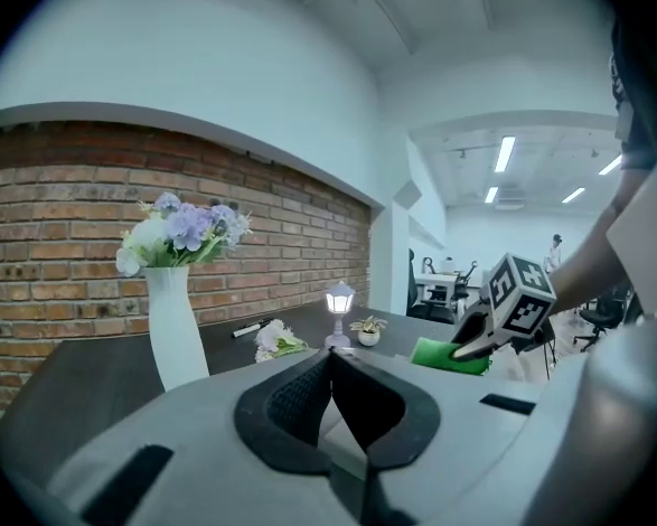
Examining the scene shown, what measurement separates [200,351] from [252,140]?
64.1 centimetres

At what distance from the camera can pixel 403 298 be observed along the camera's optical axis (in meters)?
1.443

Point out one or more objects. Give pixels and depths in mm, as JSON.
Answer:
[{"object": "cloth", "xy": [449, 355], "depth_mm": 236}]

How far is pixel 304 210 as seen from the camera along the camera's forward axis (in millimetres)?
836

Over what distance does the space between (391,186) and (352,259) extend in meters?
0.650

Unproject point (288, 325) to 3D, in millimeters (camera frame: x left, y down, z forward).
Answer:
(145, 225, 580)

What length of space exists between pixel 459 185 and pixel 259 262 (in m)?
4.719

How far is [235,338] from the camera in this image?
445mm

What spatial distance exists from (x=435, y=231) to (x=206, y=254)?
3684 millimetres

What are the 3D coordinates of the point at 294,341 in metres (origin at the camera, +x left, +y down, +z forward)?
(0.080, 0.191, 0.382)

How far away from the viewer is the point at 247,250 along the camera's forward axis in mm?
627

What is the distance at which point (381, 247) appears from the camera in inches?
51.01

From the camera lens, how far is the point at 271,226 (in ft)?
2.305

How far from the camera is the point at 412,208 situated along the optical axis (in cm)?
170.2

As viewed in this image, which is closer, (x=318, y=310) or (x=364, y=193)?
(x=318, y=310)

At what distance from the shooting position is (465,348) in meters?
0.215

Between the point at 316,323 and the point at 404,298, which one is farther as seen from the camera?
the point at 404,298
